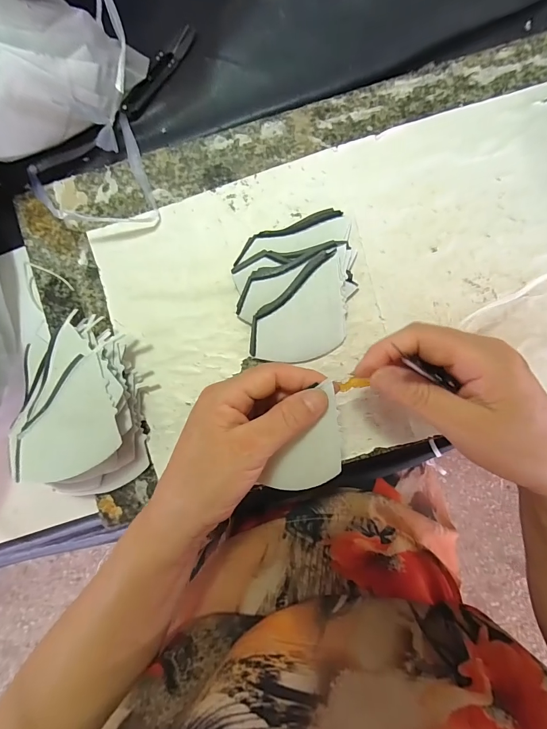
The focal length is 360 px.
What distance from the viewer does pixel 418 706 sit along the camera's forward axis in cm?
20.9

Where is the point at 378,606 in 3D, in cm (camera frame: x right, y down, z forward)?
(7.9, 18.3, 27.1)

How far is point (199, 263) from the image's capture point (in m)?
0.301

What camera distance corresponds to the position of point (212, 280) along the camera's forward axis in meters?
0.302

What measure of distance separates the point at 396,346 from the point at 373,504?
0.243m

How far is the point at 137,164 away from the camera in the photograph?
11.87 inches

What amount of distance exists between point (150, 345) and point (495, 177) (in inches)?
12.56

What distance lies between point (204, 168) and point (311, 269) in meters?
0.129

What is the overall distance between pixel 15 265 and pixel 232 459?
0.297m

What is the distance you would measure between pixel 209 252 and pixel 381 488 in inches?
12.36

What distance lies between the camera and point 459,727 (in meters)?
0.195

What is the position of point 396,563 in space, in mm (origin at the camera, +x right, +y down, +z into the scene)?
(116, 188, 338)

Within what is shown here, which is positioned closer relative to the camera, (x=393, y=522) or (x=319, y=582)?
(x=319, y=582)

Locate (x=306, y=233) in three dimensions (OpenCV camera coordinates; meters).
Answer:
(0.027, -0.106, 0.291)

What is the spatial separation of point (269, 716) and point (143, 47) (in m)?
0.507

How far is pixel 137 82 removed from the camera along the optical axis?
319mm

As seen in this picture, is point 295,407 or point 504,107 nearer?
point 295,407

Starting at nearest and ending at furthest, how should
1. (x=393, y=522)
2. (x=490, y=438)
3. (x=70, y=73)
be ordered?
(x=490, y=438) → (x=70, y=73) → (x=393, y=522)

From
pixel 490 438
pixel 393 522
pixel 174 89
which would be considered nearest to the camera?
pixel 490 438

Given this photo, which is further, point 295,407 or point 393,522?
point 393,522

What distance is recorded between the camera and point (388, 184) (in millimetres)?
298

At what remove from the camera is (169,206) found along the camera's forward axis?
0.998ft

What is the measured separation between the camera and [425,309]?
297 mm
